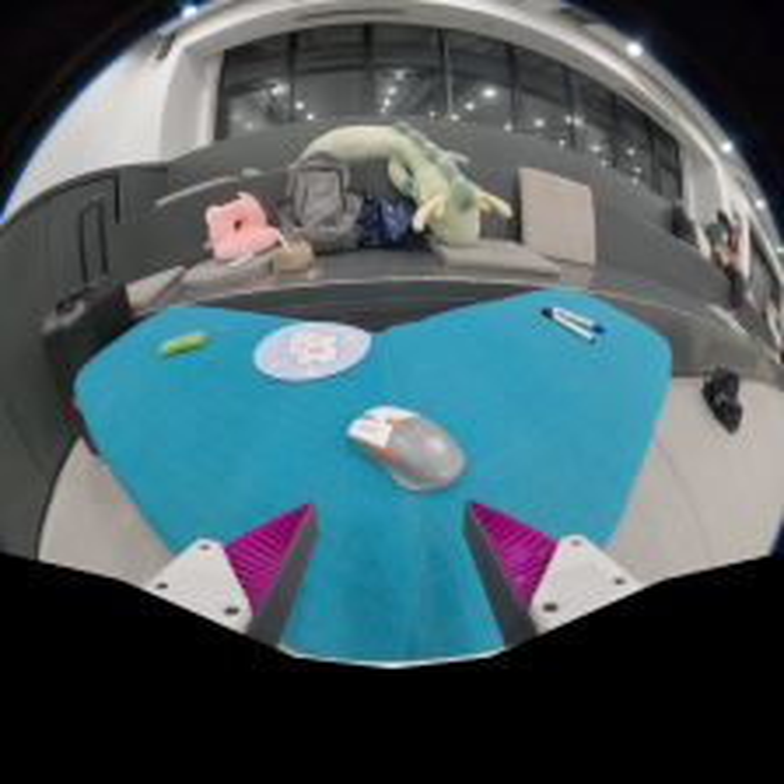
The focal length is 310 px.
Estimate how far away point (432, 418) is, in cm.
36.2
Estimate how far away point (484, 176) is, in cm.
109.6
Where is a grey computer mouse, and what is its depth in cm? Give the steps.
Pixel: (407, 446)
Endpoints: (386, 471), (430, 422)
Span in pixels = sqrt((430 - 386)^2 + (471 - 422)^2) = 66 px
Real span ≈ 6.4 cm
Depth = focal length * real span / span in pixels = 310 * 6.4 / 66 = 30.1 cm
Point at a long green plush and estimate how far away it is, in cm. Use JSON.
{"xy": [421, 169], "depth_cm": 95.3}
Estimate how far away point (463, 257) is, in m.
0.926
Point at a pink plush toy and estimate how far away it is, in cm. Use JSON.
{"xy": [239, 225], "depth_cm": 106.1}
